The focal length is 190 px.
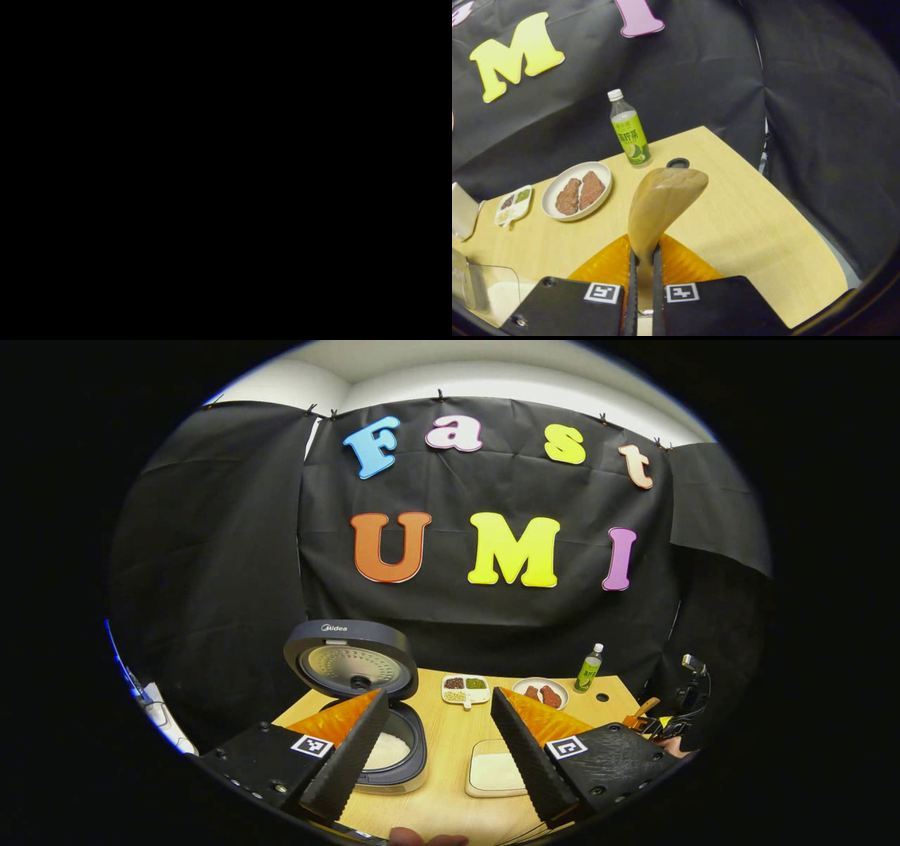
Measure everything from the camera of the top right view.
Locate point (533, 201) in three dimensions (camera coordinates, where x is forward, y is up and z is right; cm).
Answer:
(42.1, -11.9, -41.0)

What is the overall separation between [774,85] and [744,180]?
0.572 metres

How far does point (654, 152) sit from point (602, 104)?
283mm

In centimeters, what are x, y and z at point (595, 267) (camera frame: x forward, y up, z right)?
(8.6, -6.7, -4.3)

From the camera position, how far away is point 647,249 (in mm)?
109

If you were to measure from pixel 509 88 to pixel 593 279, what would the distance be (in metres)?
0.717

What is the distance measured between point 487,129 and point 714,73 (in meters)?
0.921

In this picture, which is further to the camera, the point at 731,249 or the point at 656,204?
the point at 731,249

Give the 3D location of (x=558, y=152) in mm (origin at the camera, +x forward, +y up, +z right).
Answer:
(581, 62, -427)

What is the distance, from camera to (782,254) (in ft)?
0.705

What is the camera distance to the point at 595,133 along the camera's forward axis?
23.93 inches

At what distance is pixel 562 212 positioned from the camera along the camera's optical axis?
1.153ft

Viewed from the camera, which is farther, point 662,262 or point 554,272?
point 554,272

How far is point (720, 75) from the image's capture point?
63.8 centimetres

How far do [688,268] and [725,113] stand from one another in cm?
75.2

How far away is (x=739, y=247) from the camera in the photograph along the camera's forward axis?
0.245 m

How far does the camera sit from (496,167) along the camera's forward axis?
1.570 ft

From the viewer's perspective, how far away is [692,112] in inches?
27.54

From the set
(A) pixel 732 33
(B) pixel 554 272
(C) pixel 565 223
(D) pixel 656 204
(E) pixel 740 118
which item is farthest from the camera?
(E) pixel 740 118

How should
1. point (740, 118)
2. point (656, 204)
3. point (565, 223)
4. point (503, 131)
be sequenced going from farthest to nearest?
point (740, 118), point (503, 131), point (565, 223), point (656, 204)

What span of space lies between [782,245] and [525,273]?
18.80 inches

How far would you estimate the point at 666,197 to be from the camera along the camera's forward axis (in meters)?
0.089

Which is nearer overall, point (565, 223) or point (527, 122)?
point (565, 223)
